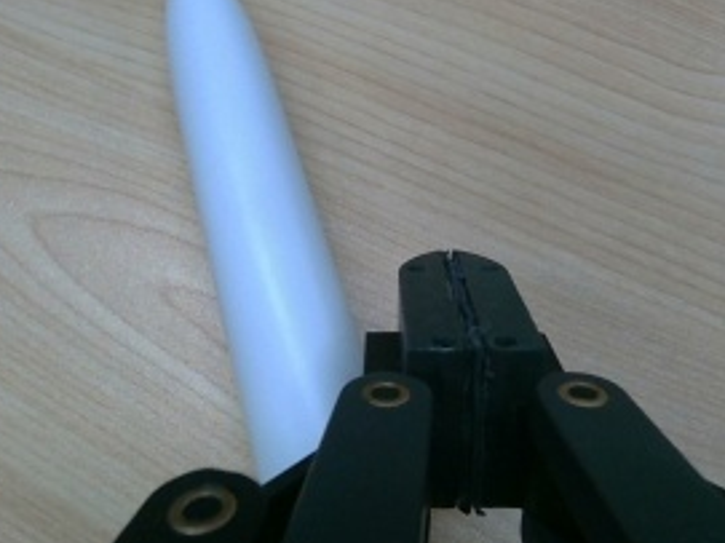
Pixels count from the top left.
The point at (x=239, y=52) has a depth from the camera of 151 mm.
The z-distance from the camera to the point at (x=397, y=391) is 73 mm.
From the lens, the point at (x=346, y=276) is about 137 mm away.
